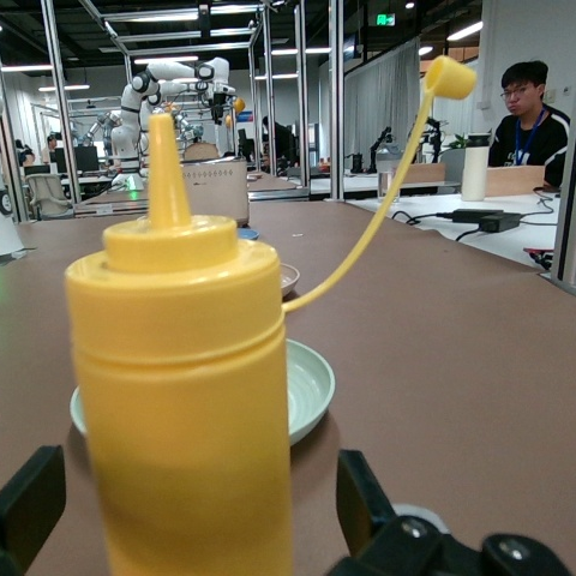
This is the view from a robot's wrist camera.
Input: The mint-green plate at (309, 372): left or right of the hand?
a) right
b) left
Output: a) right
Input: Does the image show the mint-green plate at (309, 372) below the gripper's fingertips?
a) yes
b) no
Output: b) no
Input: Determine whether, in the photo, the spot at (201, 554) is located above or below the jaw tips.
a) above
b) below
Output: b) below
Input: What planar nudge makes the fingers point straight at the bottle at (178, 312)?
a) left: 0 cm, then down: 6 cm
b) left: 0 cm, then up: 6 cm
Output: b) left: 0 cm, then up: 6 cm
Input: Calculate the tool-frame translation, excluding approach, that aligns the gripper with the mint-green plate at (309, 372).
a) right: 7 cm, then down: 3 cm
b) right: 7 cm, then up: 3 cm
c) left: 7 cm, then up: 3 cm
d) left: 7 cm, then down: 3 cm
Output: a) right: 7 cm, then down: 3 cm
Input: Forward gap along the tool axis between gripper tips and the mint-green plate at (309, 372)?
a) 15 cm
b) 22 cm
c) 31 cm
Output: b) 22 cm
